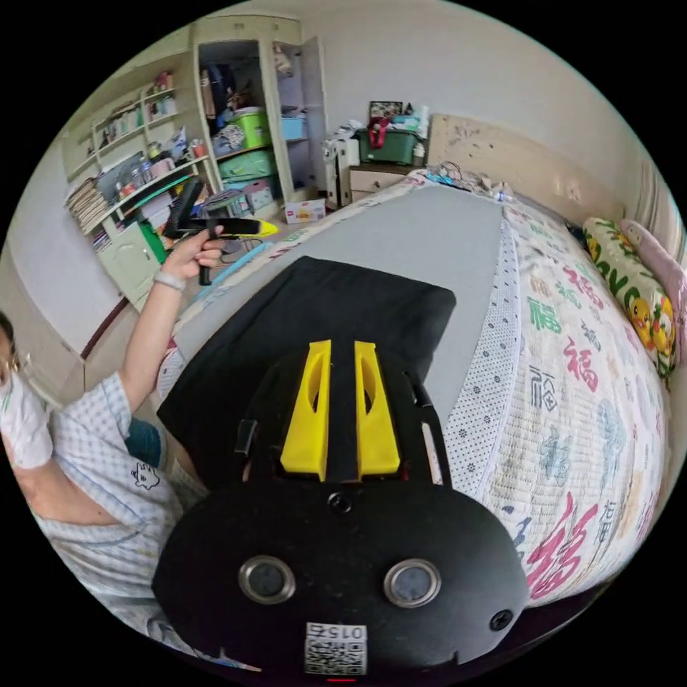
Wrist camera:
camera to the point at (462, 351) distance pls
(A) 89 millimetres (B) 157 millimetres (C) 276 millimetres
(C)
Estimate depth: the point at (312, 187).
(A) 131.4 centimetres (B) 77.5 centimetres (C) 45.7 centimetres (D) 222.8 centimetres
(D)
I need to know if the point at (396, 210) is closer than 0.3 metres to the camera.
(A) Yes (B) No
(B)
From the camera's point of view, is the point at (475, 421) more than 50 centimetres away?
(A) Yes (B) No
(B)
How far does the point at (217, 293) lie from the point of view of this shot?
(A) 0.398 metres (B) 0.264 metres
(A)
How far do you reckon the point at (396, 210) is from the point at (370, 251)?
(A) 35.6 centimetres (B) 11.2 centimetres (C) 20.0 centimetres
(A)
